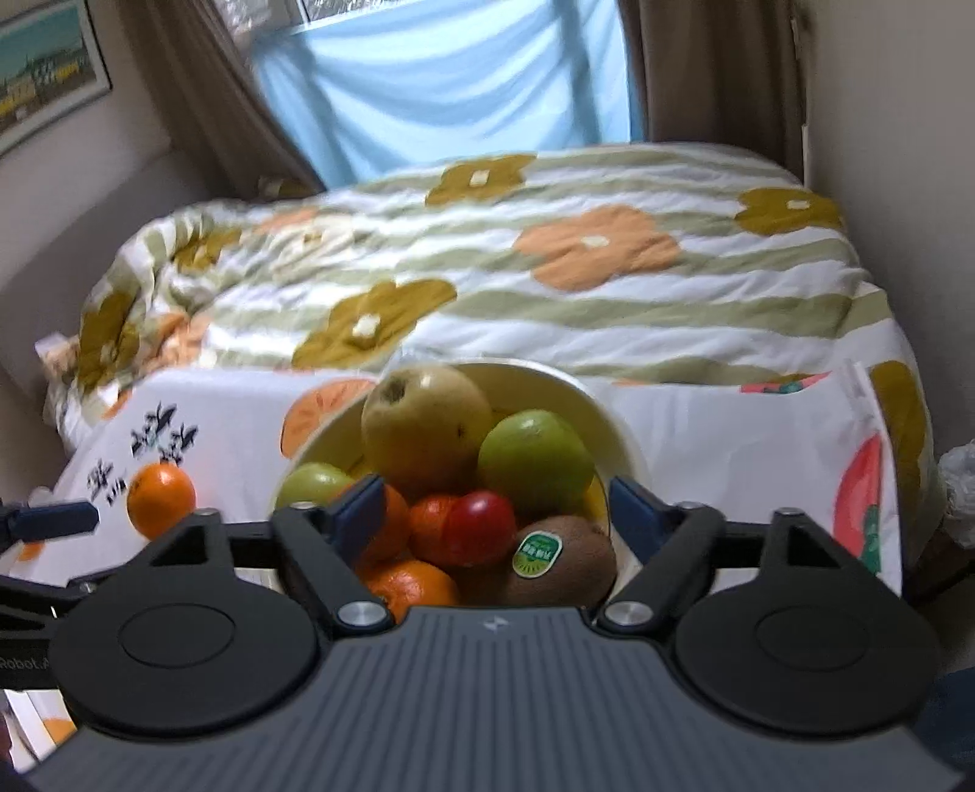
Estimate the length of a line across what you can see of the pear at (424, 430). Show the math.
Real size ≈ 7.0 cm
Edges: (362, 444), (493, 415)
Apparent size = sqrt((493 - 362)^2 + (444 - 415)^2) = 134 px
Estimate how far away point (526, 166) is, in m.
1.048
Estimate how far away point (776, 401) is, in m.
0.239
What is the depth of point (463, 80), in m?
1.270
